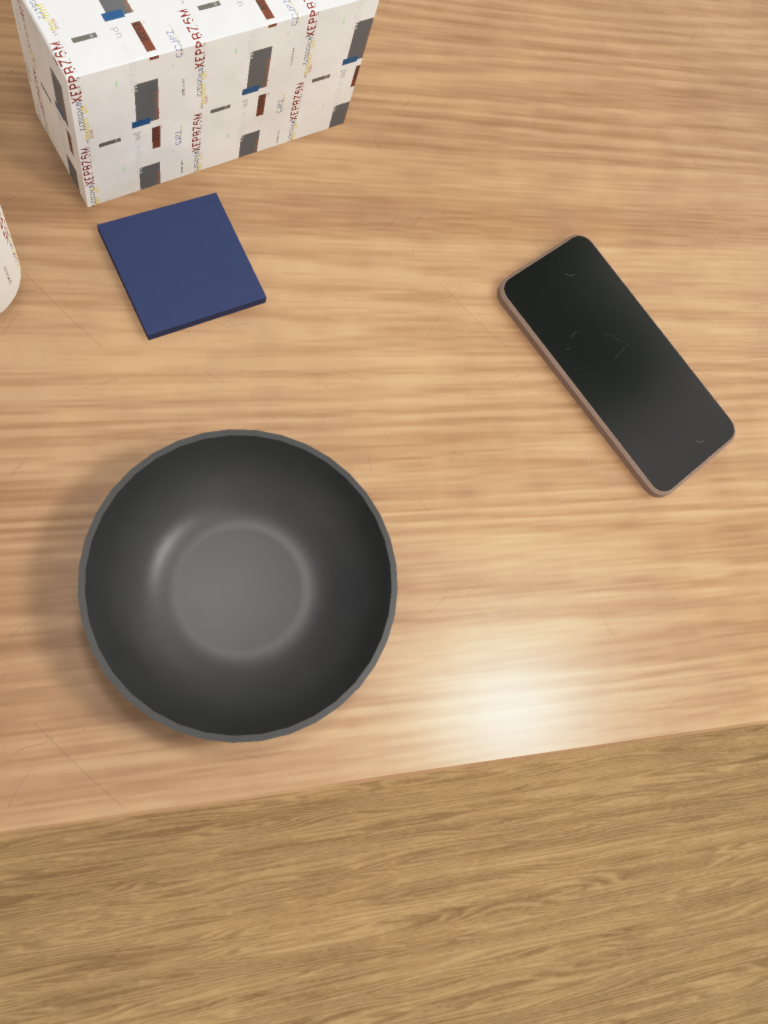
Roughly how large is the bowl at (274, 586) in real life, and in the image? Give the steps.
Physical size: about 14.4 cm
Edges: (78, 586), (397, 586)
Apparent size = 397 - 78 = 319 px
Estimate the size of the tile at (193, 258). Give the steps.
Physical size: about 6.7 cm
Edges: (122, 282), (240, 244)
Apparent size = sqrt((240 - 122)^2 + (282 - 244)^2) = 124 px
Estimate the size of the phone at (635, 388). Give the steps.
Physical size: about 15.8 cm
Edges: (535, 259), (698, 468)
Apparent size = sqrt((698 - 535)^2 + (468 - 259)^2) = 265 px
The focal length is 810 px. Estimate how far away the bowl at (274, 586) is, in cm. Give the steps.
Distance from the camera = focal length * physical size / apparent size = 810 * 14.4 / 319 = 36.6 cm
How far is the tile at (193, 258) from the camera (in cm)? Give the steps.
Distance from the camera = focal length * physical size / apparent size = 810 * 6.7 / 124 = 43.8 cm
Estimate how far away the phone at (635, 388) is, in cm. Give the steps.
Distance from the camera = focal length * physical size / apparent size = 810 * 15.8 / 265 = 48.3 cm
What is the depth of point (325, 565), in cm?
41.2
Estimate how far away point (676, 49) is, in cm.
56.9
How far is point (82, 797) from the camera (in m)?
0.366
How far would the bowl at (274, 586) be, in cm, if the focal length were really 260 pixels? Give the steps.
Distance from the camera = focal length * physical size / apparent size = 260 * 14.4 / 319 = 11.7 cm
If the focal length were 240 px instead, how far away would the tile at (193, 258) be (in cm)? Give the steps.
Distance from the camera = focal length * physical size / apparent size = 240 * 6.7 / 124 = 13.0 cm
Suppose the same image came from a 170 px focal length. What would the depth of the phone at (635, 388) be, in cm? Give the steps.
Distance from the camera = focal length * physical size / apparent size = 170 * 15.8 / 265 = 10.1 cm
